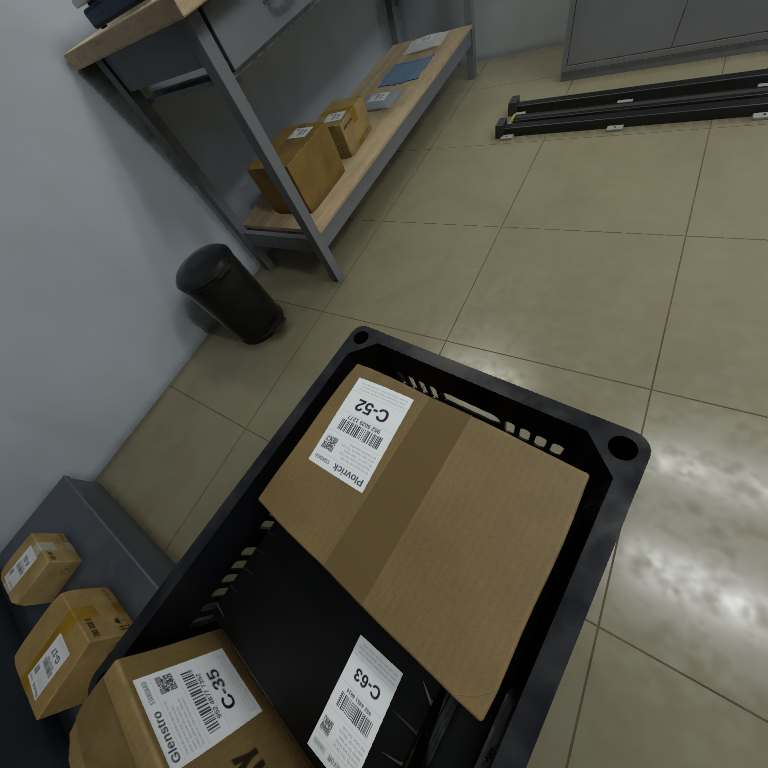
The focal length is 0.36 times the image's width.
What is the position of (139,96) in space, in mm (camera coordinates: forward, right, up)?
(1042, -837, 984)

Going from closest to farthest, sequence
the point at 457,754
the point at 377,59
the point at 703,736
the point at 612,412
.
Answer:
the point at 457,754 < the point at 703,736 < the point at 612,412 < the point at 377,59

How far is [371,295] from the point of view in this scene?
133.4 cm

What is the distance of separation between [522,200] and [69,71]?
1644 millimetres

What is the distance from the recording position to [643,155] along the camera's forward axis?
4.021ft

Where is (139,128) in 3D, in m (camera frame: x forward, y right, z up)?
(1.133, -0.910, 0.951)

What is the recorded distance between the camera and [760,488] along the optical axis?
0.675 m

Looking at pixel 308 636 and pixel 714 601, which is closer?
pixel 308 636

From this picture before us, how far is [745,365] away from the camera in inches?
31.10

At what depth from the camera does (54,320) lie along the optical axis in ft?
3.578

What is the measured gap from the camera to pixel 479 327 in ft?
3.575

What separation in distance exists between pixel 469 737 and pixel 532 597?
0.377 feet

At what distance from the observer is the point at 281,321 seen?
1.371 meters

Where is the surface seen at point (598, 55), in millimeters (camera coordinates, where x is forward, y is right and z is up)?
(1500, 1057, 1619)

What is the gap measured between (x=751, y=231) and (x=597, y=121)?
2.718 feet

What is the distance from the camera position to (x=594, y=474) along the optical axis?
0.288 metres

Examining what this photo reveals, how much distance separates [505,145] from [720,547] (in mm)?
1791

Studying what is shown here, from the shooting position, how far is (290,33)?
1.486 meters

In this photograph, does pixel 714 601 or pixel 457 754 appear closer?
pixel 457 754

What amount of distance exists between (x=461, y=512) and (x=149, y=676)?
30.5 cm

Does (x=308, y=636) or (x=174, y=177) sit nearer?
(x=308, y=636)

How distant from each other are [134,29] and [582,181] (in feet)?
5.018

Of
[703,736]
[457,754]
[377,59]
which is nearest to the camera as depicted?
[457,754]
